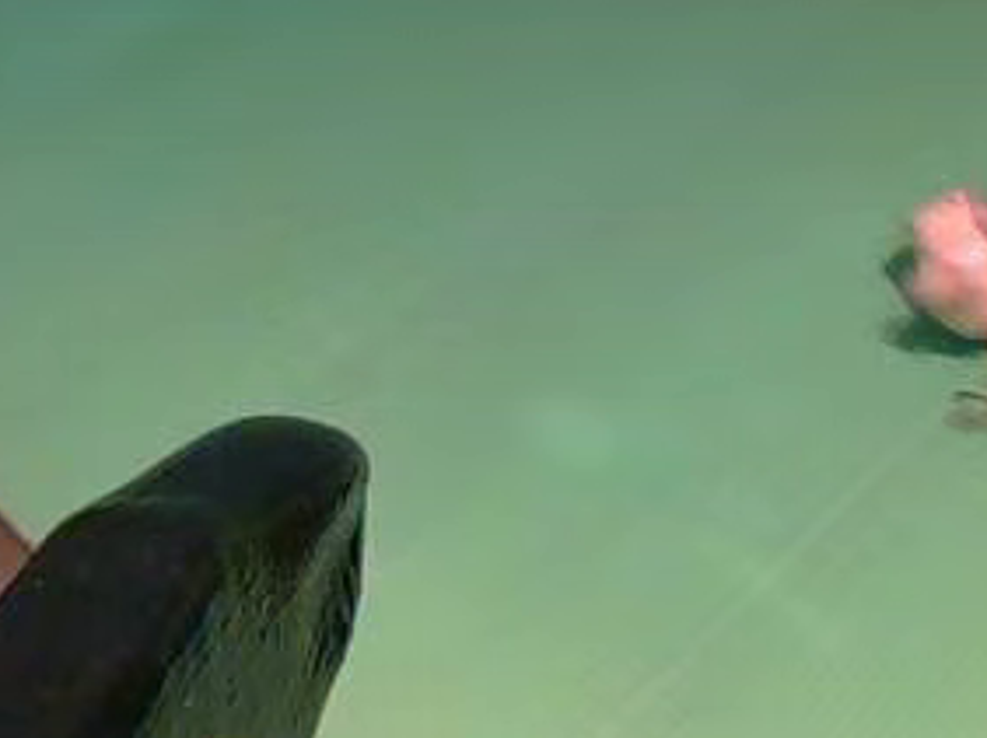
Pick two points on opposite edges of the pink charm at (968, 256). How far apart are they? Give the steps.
Real size ~ 3.5 cm
Edges: (961, 335), (974, 195)
Apparent size = sqrt((974 - 961)**2 + (335 - 195)**2) = 141 px
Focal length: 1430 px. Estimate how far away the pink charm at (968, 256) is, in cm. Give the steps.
Distance from the camera = focal length * real size / apparent size = 1430 * 3.5 / 141 = 35.5 cm
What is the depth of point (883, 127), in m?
0.415
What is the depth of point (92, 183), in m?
0.394
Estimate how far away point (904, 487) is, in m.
0.335
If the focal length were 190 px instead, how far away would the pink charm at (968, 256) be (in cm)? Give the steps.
Distance from the camera = focal length * real size / apparent size = 190 * 3.5 / 141 = 4.7 cm
